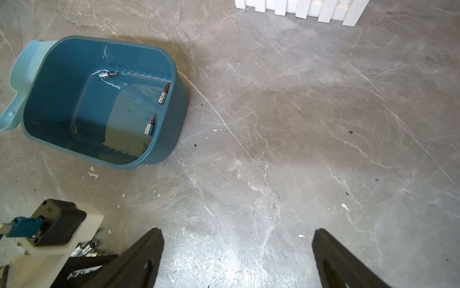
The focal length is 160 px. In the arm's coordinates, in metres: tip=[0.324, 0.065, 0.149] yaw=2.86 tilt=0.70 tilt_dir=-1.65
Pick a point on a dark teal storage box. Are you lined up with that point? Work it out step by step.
Dark teal storage box: pixel (87, 115)
Where the gripper would land if it went straight down: (251, 205)
Gap right in the picture ~ -0.312 m
Gap up in the picture ~ 0.142 m
Picture right, in the arm's axes = (cos(yaw), sin(yaw)) = (cos(2.86), sin(2.86)) = (-0.961, 0.278)
Picture up, in the arm's axes = (-sin(yaw), cos(yaw)) = (-0.278, -0.961)
Move = gap right * picture right + gap up * picture up = -0.312 * (-0.961, 0.278) + 0.142 * (-0.278, -0.961) = (0.260, -0.223) m
Goal = tip + move = (0.324, 0.065) + (0.260, -0.223) = (0.584, -0.158) m
Distance to move = sqrt(0.260**2 + (-0.223)**2) = 0.343 m
Lined up (within 0.02 m)? 0.343 >= 0.02, so no
